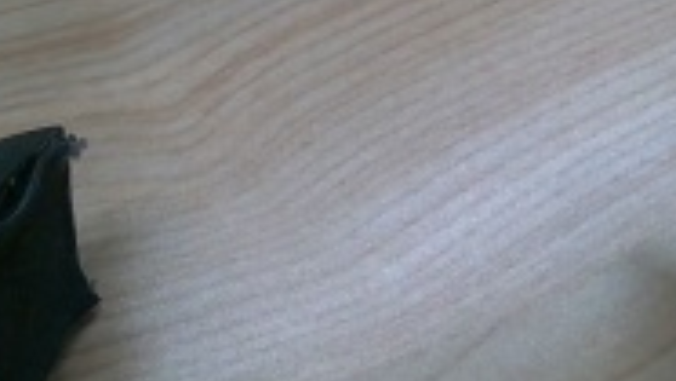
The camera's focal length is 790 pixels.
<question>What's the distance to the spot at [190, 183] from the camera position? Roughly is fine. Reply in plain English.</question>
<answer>It's roughly 11 cm from the lens.</answer>
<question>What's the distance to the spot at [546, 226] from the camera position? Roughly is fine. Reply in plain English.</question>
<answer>It's roughly 11 cm from the lens.</answer>
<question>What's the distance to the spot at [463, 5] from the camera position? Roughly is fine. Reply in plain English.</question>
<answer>It's roughly 12 cm from the lens.</answer>
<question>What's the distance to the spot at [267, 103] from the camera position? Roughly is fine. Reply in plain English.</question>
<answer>It's roughly 11 cm from the lens.</answer>
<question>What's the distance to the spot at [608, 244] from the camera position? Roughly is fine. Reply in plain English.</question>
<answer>It's roughly 11 cm from the lens.</answer>
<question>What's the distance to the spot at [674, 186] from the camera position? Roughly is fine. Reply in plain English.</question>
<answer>It's roughly 11 cm from the lens.</answer>
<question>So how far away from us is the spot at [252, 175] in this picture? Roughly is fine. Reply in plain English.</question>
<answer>It's about 11 cm away.</answer>
